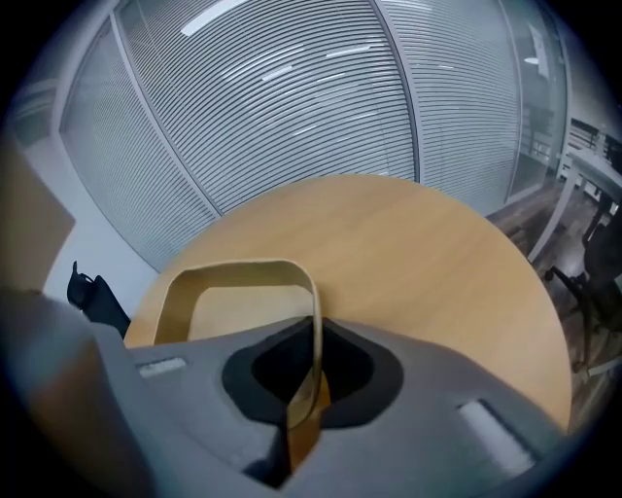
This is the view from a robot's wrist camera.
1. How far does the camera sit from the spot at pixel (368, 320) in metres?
0.136 m
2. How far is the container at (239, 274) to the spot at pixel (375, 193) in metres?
0.303 m
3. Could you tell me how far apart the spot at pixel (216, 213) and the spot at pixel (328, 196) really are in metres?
0.742 m
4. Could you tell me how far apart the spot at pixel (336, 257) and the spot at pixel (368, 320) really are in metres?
0.100 m
